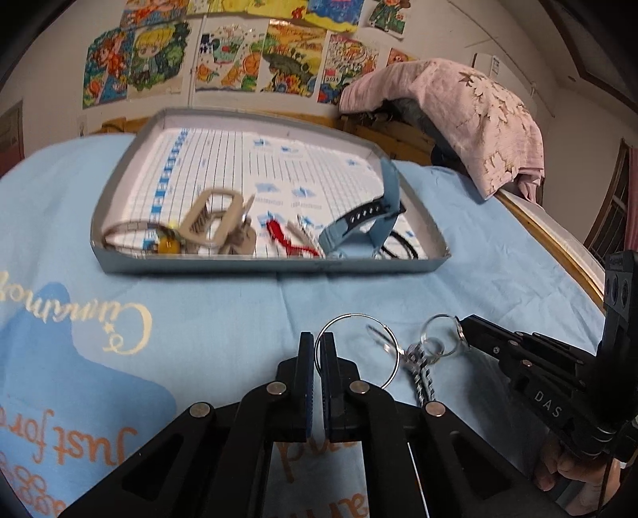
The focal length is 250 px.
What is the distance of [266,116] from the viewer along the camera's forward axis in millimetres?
299

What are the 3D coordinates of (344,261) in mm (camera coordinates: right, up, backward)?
(24, 13, -197)

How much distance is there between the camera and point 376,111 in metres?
0.746

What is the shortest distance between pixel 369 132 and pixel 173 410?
1070mm

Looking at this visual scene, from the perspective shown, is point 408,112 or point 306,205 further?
point 408,112

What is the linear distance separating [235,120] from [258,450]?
0.372 meters

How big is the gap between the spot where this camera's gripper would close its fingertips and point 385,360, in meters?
0.058

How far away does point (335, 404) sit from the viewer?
72 mm

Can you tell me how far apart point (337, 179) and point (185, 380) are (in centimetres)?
28.8

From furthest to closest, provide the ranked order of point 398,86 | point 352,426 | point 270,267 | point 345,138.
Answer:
point 398,86 → point 345,138 → point 270,267 → point 352,426

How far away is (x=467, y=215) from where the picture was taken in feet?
1.126

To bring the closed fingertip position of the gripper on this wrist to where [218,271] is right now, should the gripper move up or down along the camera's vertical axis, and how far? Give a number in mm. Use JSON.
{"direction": "up", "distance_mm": 39}

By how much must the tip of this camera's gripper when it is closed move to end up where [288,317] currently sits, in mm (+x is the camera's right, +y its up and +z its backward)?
(-18, 7, -39)

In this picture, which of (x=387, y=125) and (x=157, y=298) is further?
(x=387, y=125)

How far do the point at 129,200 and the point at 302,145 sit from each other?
10.13 inches

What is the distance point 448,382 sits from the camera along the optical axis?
0.487ft

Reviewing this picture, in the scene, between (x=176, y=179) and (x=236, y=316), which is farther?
(x=176, y=179)

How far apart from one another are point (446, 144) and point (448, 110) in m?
0.095

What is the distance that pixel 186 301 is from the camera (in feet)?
0.494

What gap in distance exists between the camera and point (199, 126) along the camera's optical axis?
272 millimetres

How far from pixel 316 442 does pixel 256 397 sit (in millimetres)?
62

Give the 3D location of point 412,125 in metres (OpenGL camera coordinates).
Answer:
(0.325, 0.506, -0.656)

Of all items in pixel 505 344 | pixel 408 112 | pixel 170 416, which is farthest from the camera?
pixel 408 112

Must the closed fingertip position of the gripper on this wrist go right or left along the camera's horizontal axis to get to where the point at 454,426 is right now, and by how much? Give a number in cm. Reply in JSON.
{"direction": "right", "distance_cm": 4.0}

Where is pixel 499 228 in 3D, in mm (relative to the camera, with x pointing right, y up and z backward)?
(332, 88, -346)

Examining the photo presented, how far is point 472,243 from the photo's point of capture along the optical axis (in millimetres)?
297

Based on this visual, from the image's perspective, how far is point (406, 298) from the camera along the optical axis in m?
0.217
